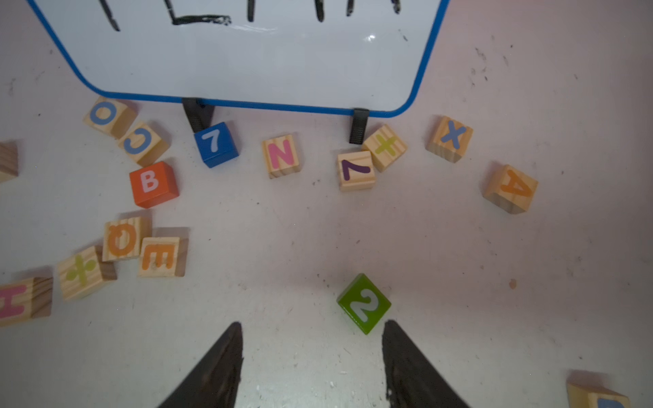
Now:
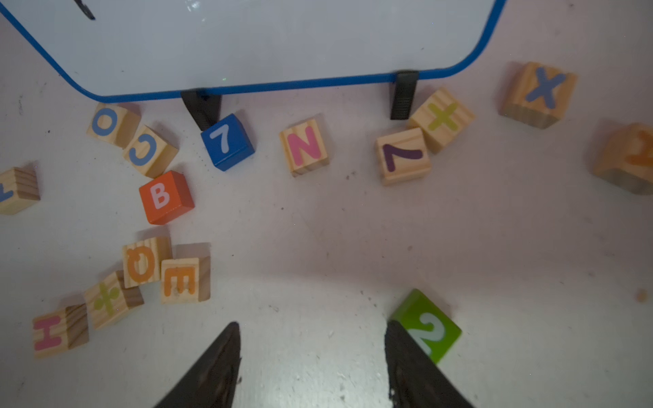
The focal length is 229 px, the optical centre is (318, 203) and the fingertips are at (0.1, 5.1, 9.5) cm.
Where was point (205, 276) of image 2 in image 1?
[183, 255]
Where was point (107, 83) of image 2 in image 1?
[115, 81]
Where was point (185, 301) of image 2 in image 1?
[161, 275]
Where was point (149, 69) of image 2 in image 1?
[157, 76]
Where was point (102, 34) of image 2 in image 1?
[121, 44]
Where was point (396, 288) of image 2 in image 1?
[345, 273]
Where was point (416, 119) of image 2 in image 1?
[367, 145]
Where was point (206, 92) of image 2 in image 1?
[203, 102]
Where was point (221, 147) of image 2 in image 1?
[211, 147]
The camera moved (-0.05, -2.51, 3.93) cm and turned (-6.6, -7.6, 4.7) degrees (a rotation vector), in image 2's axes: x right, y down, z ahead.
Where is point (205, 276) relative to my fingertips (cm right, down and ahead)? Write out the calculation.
In image 1: (183, 255)
Lens distortion: small
Corrected for the turn = (183, 255) rotated by (6.6, 7.6, -4.7) degrees = (227, 234)
Shift in y = 234 - 276 = -42 px
Pixels from centre = 234 - 203 = 31 px
Depth = (focal length * move down - pixels from centre * move ahead) / shift = (229 * (-2.51) - 31 * 3.93) / (-42) = (-574.79 - 121.83) / (-42) = -696.62 / (-42) = 16.6 cm
Right of the camera: about -8.2 cm
Down from the camera: about 4.9 cm
From the fingertips = (right, down, depth) - fingertips = (-8.2, 4.9, 16.6) - (0.1, 5.1, 9.5) = (-8.3, -0.2, 7.1) cm
If I closed now, would that point be between the fingertips? no
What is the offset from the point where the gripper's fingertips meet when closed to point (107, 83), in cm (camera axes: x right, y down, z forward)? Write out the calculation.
In image 1: (115, 81)
Lens distortion: small
Corrected for the turn = (115, 81) rotated by (6.6, 7.6, -4.7) degrees = (144, 76)
Shift in x = 144 - 107 = 37 px
Pixels from centre = 144 - 318 = -174 px
Depth = (focal length * move right - pixels from centre * move ahead) / shift = (229 * (-0.05) - (-174) * 3.93) / 37 = (-11.45 - (-683.82)) / 37 = 672.37 / 37 = 18.2 cm
Right of the camera: about -16.8 cm
Down from the camera: about -9.0 cm
From the fingertips = (right, down, depth) - fingertips = (-16.8, -9.0, 18.2) - (0.1, 5.1, 9.5) = (-16.9, -14.1, 8.7) cm
If I closed now, would that point be between the fingertips? no
